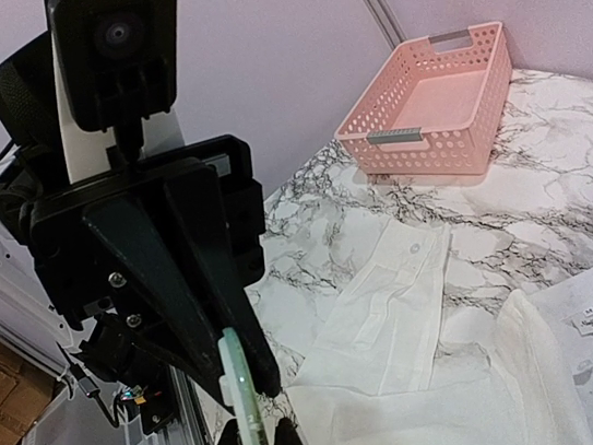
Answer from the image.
1. Suppose a fan blew on the pink basket located at <451, 132> from the side that faces the centre of the picture. Which way would it get pushed, right or left?
(A) left
(B) right
B
2. Suppose the image is mirrored so that its left and right trade places. Is the pink basket located at <451, 132> then on the right or left side?
(A) left
(B) right
A
